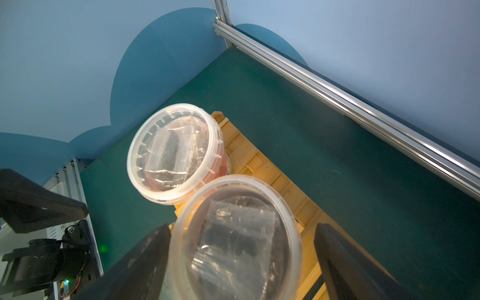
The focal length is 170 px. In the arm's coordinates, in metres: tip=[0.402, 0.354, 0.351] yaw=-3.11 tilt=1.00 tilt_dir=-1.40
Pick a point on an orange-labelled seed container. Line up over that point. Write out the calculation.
Orange-labelled seed container: at (236, 239)
Where the gripper would land: (241, 236)
Offset right in the image ≈ 0.000 m
Offset up in the image ≈ -0.002 m
Image right, in the arm's axes = (cos(yaw), sin(yaw)) = (cos(-3.11), sin(-3.11)) = (-1.000, -0.032)
Image up, in the arm's axes = (-sin(yaw), cos(yaw)) = (0.032, -1.000)
Move = offset right · image right + offset up · image up = 0.000 · (-1.000, -0.032) + (-0.002) · (0.032, -1.000) = (0.000, 0.002) m
Target = tip + move = (0.402, 0.354) + (0.000, 0.002) = (0.402, 0.356) m
Distance to move = √(0.000² + 0.002²) = 0.002 m
Already lined up (within 0.02 m)? 0.002 < 0.02, so yes
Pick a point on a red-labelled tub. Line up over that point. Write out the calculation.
Red-labelled tub: at (177, 153)
Where the gripper would land: (241, 236)
Offset right in the image ≈ -0.044 m
Offset up in the image ≈ 0.046 m
Image right, in the arm's axes = (cos(yaw), sin(yaw)) = (cos(-3.11), sin(-3.11)) = (-1.000, -0.032)
Image up, in the arm's axes = (-sin(yaw), cos(yaw)) = (0.032, -1.000)
Move = offset right · image right + offset up · image up = -0.044 · (-1.000, -0.032) + 0.046 · (0.032, -1.000) = (0.045, -0.045) m
Target = tip + move = (0.402, 0.354) + (0.045, -0.045) = (0.447, 0.309) m
Distance to move = √(0.045² + (-0.045)²) = 0.064 m
Already lined up (within 0.02 m)? 0.064 ≥ 0.02, so no
